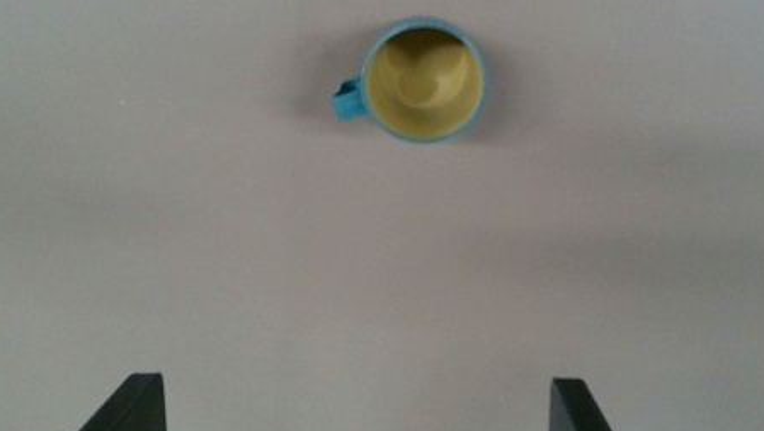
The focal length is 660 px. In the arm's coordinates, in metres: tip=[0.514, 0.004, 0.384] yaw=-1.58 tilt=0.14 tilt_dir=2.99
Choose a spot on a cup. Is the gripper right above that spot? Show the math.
Cup: at (421, 86)
Going straight down, the gripper lands at: (396, 125)
Offset right in the picture ≈ 0.019 m
Offset up in the picture ≈ 0.018 m
Picture right, in the arm's axes = (cos(yaw), sin(yaw)) = (cos(-1.58), sin(-1.58)) = (-0.009, -1.000)
Picture up, in the arm's axes = (-sin(yaw), cos(yaw)) = (1.000, -0.009)
Move = offset right × picture right + offset up × picture up = 0.019 × (-0.009, -1.000) + 0.018 × (1.000, -0.009) = (0.018, -0.019) m
Target = tip + move = (0.514, 0.004) + (0.018, -0.019) = (0.532, -0.015) m
Length of the move = √(0.018² + (-0.019)²) = 0.026 m
Lined up (within 0.02 m)? 0.026 ≥ 0.02, so no
